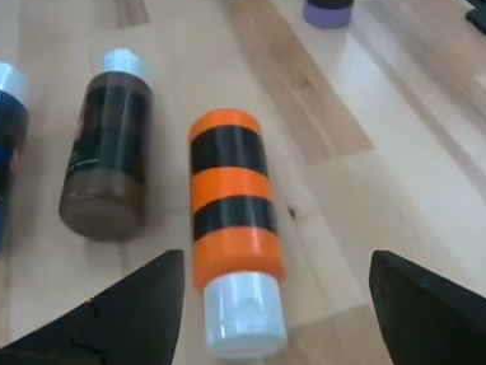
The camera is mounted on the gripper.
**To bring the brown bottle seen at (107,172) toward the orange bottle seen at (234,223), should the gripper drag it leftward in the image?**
no

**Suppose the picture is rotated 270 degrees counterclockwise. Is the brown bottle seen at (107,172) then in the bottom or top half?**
top

